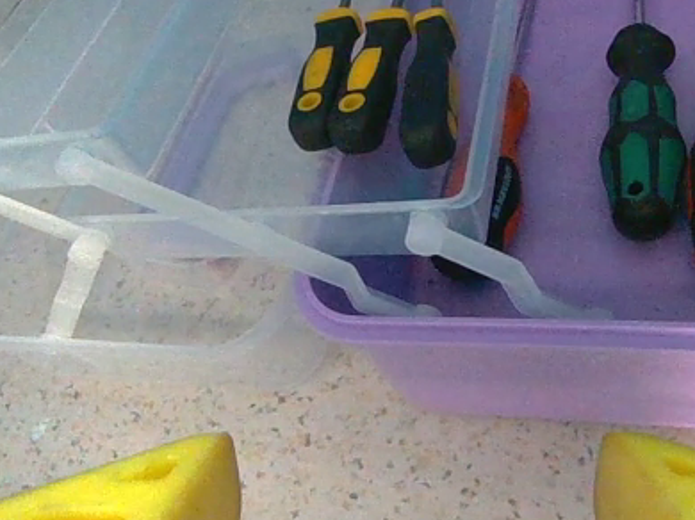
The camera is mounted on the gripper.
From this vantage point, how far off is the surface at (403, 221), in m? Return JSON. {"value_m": 0.17}
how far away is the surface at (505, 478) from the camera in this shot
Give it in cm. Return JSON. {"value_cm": 22}
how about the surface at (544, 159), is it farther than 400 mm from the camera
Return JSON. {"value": false}
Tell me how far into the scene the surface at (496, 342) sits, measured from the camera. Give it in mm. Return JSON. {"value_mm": 168}
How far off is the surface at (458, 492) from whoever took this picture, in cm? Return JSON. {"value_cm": 22}
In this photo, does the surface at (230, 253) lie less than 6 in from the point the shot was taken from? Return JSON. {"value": false}
